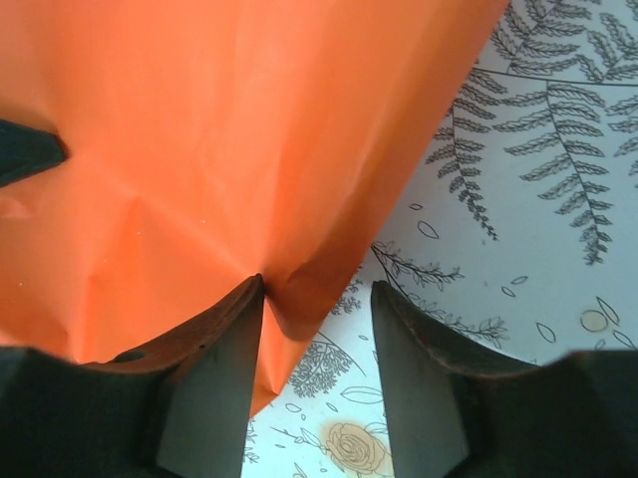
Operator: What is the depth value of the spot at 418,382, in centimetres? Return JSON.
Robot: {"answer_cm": 7.8}
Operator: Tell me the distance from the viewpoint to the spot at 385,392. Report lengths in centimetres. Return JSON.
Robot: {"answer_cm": 11.9}
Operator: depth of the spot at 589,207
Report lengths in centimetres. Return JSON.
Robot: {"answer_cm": 11.6}
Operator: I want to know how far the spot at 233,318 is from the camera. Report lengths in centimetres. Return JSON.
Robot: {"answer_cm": 10.2}
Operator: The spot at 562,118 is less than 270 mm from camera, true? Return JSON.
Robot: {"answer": true}
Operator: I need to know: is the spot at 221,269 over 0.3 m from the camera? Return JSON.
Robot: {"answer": false}
